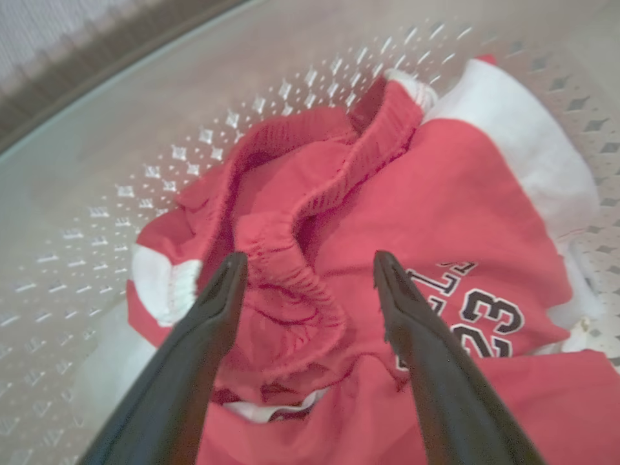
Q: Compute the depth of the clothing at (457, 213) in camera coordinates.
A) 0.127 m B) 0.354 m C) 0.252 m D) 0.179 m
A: A) 0.127 m
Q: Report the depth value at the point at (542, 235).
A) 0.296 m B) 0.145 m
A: B) 0.145 m
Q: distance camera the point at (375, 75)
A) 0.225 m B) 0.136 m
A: B) 0.136 m
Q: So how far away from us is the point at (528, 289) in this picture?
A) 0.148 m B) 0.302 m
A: A) 0.148 m
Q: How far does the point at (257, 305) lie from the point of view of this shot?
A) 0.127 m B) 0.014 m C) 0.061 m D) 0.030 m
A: A) 0.127 m
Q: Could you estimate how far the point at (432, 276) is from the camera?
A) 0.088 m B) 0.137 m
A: B) 0.137 m
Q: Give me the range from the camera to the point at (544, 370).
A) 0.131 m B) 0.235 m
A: A) 0.131 m
